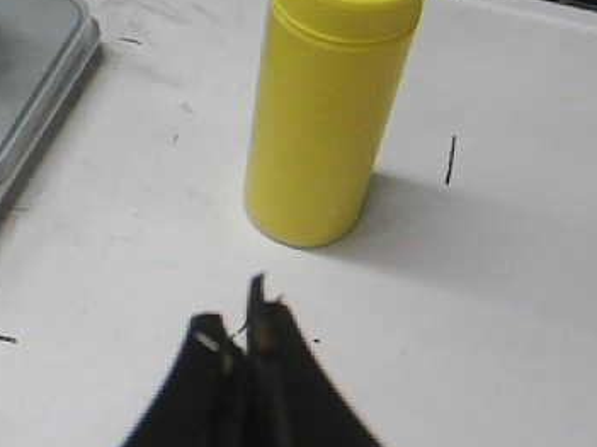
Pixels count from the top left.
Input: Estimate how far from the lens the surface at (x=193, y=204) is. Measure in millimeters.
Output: About 447 mm
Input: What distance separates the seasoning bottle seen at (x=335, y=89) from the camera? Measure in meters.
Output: About 0.342 m
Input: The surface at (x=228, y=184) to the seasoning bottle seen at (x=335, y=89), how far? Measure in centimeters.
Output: About 13.3 cm
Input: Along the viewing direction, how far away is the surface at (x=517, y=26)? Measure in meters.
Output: About 0.567 m
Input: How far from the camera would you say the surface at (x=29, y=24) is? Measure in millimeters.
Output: About 457 mm
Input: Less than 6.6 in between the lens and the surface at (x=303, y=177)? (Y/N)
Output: N
